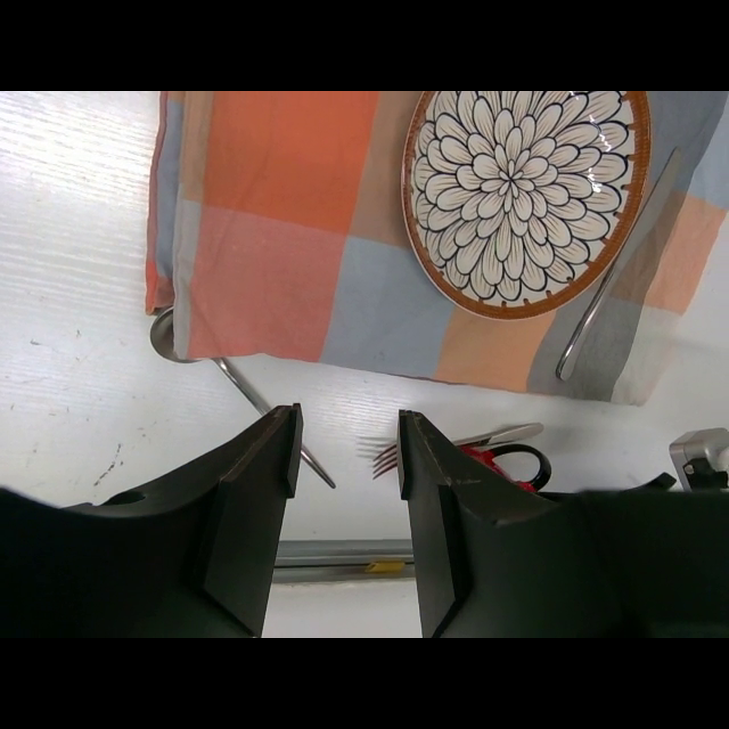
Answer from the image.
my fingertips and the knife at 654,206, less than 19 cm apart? No
